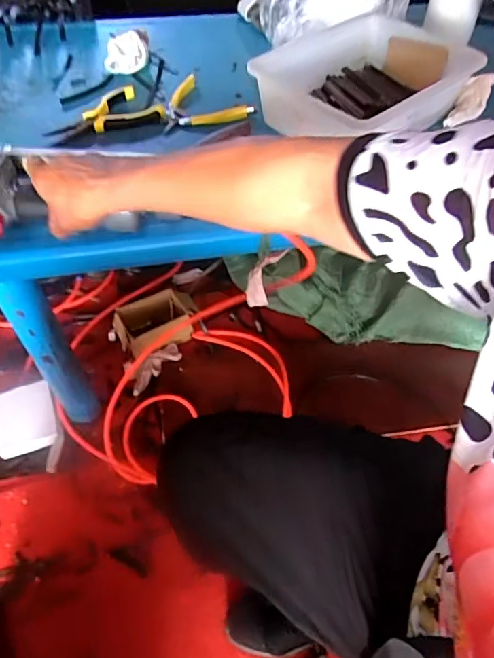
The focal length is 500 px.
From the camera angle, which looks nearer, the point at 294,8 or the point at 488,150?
the point at 488,150

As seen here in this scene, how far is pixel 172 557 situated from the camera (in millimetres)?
802

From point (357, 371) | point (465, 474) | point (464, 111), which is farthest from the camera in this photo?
point (357, 371)

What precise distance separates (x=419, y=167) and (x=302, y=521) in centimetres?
30.1

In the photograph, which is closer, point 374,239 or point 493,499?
point 493,499

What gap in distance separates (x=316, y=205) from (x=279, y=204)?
0.032 meters

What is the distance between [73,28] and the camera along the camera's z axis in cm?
85.8

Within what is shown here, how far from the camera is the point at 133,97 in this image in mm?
729

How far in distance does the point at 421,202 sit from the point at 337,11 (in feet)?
2.234

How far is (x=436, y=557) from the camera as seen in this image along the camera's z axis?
39.3cm

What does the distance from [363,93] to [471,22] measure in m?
0.278

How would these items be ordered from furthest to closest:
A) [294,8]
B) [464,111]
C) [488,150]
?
[294,8] → [464,111] → [488,150]

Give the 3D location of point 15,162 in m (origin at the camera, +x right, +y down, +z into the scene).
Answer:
(-0.258, -0.185, 0.561)

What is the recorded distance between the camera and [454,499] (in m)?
0.300

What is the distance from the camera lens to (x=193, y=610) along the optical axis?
765 millimetres

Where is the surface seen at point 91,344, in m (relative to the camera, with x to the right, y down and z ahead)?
(-0.336, 0.034, 1.088)

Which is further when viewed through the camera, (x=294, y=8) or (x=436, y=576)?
(x=294, y=8)

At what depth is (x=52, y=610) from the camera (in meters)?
0.760

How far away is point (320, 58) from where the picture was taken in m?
0.720

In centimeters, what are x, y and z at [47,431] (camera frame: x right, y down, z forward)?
(-36.1, 18.6, 91.5)

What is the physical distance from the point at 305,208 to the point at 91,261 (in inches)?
11.16

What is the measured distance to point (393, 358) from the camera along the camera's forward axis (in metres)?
1.032

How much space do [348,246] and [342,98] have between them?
17.79 inches
